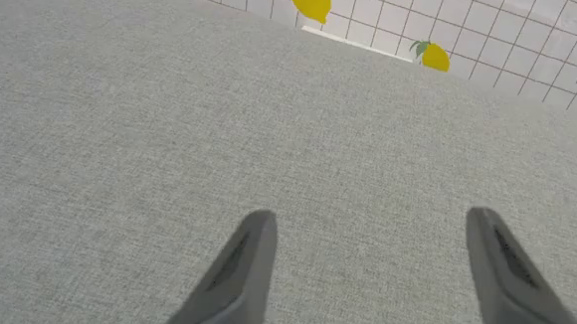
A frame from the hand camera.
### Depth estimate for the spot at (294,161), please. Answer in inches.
10

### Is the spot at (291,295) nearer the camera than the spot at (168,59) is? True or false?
true

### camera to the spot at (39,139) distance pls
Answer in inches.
10

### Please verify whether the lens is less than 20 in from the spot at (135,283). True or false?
true

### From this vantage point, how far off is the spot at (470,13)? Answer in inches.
33

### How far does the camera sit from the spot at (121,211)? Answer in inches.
9

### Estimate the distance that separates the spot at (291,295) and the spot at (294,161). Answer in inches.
3

